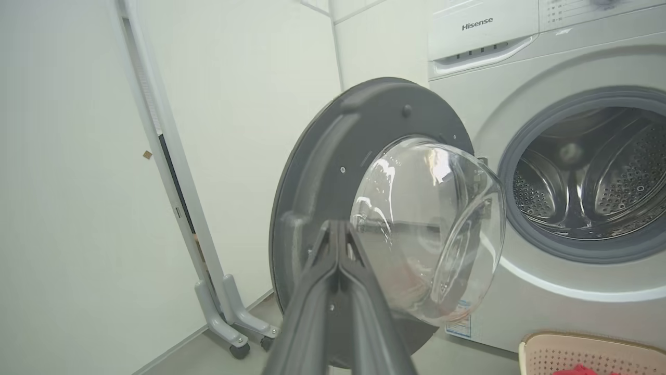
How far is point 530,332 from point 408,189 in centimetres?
54.0

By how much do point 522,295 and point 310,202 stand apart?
0.559 m

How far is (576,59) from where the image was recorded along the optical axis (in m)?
0.371

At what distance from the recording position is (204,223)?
710 mm

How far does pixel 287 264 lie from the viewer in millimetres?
241

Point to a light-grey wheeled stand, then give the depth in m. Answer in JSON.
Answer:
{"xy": [218, 312], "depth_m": 0.760}

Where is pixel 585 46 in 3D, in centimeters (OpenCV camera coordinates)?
(38.1, -20.1, 35.7)

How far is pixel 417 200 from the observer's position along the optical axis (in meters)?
0.278

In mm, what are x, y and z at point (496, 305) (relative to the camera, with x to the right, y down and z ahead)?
(374, 287, 564)

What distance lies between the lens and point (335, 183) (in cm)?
24.6

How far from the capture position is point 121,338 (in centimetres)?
58.6

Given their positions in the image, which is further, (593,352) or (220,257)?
(220,257)

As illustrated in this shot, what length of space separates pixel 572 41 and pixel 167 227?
3.017 ft

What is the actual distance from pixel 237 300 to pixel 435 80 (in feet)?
2.608

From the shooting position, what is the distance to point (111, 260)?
0.562 m

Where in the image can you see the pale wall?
(62, 182)

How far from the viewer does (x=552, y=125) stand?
43.2 centimetres

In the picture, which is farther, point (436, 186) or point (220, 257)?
point (220, 257)

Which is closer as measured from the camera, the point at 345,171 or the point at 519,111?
the point at 345,171
